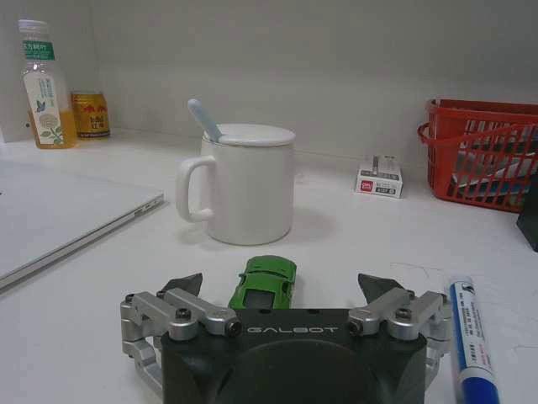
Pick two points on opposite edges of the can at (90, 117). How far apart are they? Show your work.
True size: about 8.2 cm
Opposite edges: (88, 94), (92, 137)
Size in pixels = sqrt((92 - 88)^2 + (137 - 94)^2) = 43 px
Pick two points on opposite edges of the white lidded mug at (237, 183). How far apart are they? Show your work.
True size: about 10.4 cm
Opposite edges: (176, 181), (292, 186)
Size in pixels = sqrt((292 - 176)^2 + (186 - 181)^2) = 116 px
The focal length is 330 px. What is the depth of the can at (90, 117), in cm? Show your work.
Distance = focal length * true size / size in pixels = 330 * 8.2 / 43 = 62.9 cm
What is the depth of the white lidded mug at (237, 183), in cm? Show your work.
Distance = focal length * true size / size in pixels = 330 * 10.4 / 116 = 29.6 cm
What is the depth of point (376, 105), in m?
0.564
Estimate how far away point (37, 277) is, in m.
0.240
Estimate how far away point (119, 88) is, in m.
0.760
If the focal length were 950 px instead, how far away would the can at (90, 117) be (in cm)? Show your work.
Distance = focal length * true size / size in pixels = 950 * 8.2 / 43 = 181.2 cm
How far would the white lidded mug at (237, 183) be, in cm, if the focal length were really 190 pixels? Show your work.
Distance = focal length * true size / size in pixels = 190 * 10.4 / 116 = 17.0 cm
